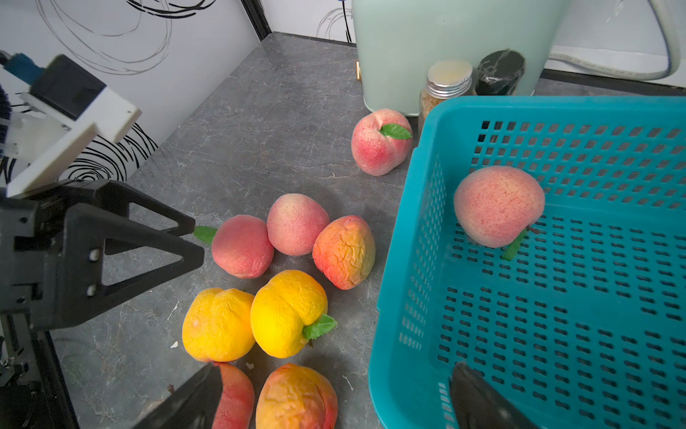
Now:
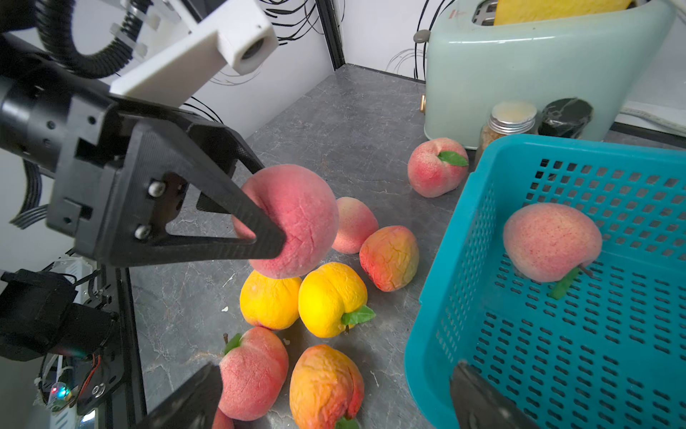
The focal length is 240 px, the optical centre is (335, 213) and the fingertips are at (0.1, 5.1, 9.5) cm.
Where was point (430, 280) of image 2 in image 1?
[386, 282]
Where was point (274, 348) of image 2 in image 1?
[233, 385]
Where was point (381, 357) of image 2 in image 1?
[351, 358]
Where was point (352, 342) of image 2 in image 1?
[320, 349]
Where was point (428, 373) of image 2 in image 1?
[396, 386]
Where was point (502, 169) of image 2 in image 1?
[446, 137]
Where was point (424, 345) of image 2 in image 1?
[388, 353]
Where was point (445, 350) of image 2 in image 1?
[411, 343]
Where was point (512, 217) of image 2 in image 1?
[461, 186]
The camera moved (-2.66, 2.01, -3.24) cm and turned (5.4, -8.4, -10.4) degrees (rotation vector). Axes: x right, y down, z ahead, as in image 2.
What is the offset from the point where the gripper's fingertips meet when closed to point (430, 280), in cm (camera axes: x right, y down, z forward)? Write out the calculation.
Same point in image 1: (386, 282)
Lens distortion: small
With the camera's turn undone = (386, 282) rotated by (-5.4, 8.4, 10.4) degrees = (410, 323)
Disparity in y = 323 − 280 = 43 px
Pixels from centre = 323 − 213 = 110 px
Depth = (focal length × move down − pixels from centre × move ahead) ÷ disparity = (240 × 2.01 − 110 × (-3.24)) ÷ 43 = (482.4 − (-356.4)) ÷ 43 = 838.8 ÷ 43 = 19.5 cm
Right of the camera ≈ 7.7 cm
Down from the camera ≈ 5.1 cm
From the fingertips = (right, down, depth) − fingertips = (7.7, 5.1, 19.5) − (0.1, 5.1, 9.5) = (7.6, 0.0, 10.0) cm
If I closed now, would that point be between the fingertips? no
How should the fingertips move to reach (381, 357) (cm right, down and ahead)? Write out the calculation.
Same point in image 1: (351, 358)
Lens distortion: small
With the camera's turn undone = (351, 358) rotated by (-5.4, 8.4, 10.4) degrees = (358, 397)
Disparity in y = 397 − 357 = 40 px
Pixels from centre = 397 − 213 = 184 px
Depth = (focal length × move down − pixels from centre × move ahead) ÷ disparity = (240 × 2.01 − 184 × (-3.24)) ÷ 40 = (482.4 − (-596.16)) ÷ 40 = 1078.56 ÷ 40 = 27.0 cm
Right of the camera ≈ 5.1 cm
Down from the camera ≈ 15.2 cm
From the fingertips = (right, down, depth) − fingertips = (5.1, 15.2, 27.0) − (0.1, 5.1, 9.5) = (5.0, 10.1, 17.5) cm
If I closed now, would that point be between the fingertips? no
